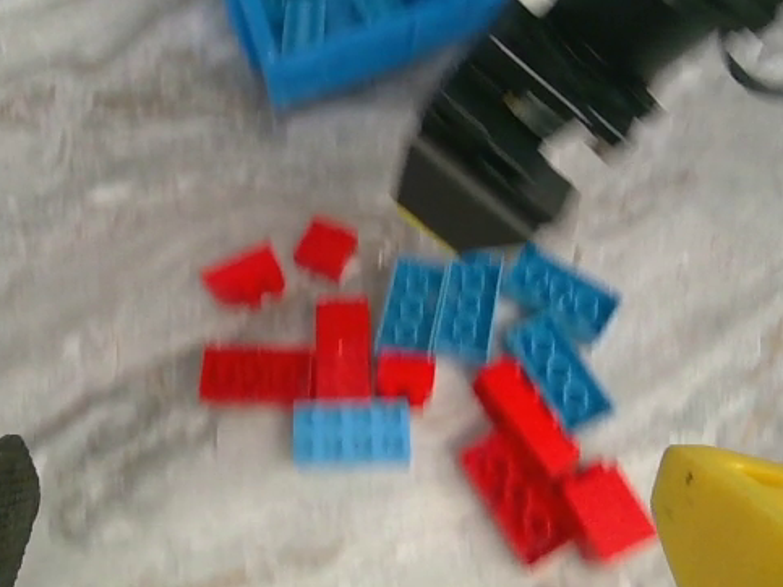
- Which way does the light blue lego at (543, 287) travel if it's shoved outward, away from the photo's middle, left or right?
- right
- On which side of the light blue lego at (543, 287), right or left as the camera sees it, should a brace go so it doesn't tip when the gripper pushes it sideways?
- right
